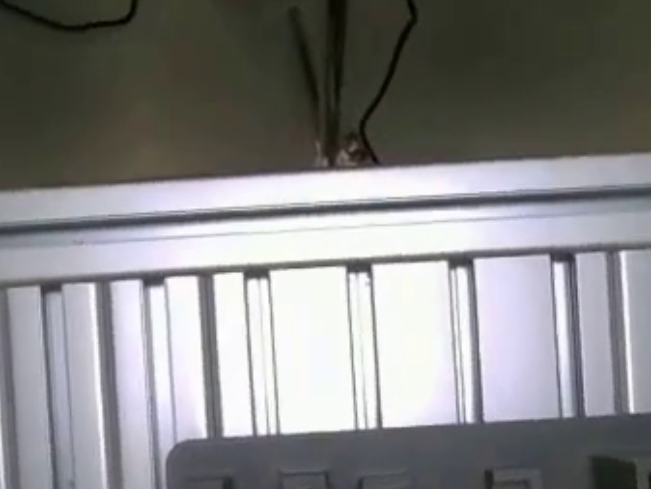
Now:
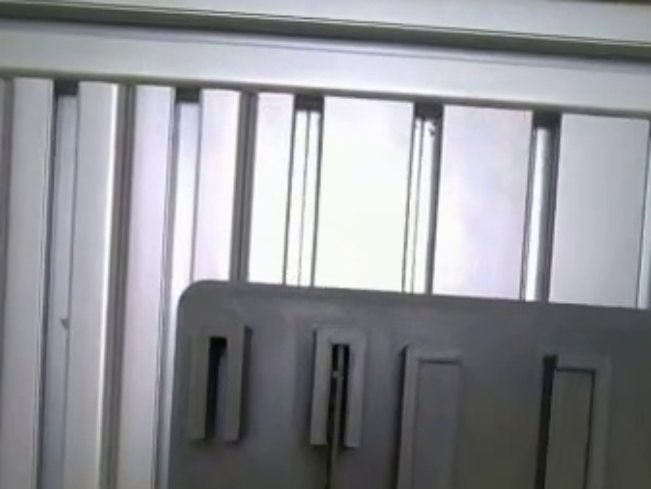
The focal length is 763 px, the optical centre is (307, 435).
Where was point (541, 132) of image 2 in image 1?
[458, 271]
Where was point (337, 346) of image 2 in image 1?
out of view
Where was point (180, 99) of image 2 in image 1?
[147, 286]
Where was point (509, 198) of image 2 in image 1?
[436, 335]
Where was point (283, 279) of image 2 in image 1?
[253, 427]
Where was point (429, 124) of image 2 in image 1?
[363, 276]
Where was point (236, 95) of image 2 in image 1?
[194, 278]
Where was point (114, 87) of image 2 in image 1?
[91, 285]
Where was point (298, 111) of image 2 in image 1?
[248, 281]
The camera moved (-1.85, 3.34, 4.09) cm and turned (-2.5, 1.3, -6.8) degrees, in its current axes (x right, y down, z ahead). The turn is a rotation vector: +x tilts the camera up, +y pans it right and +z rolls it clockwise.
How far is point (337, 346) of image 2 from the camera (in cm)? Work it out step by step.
In image 1: out of view, so can't triangulate
Depth by eye ~ 22.5 cm
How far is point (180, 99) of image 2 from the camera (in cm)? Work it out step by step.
In image 1: (147, 286)
Lens distortion: small
Without the rotation = (147, 286) rotated by (2.5, -1.3, 6.8) degrees = (148, 231)
Disparity in y = 231 - 99 = 132 px
Pixels from centre = 231 - 435 = -204 px
Depth = (focal length * move down - pixels from centre * move ahead) / disparity = (763 * 3.34 - (-204) * 4.09) / 132 = (2548.42 - (-834.36)) / 132 = 3382.78 / 132 = 25.6 cm
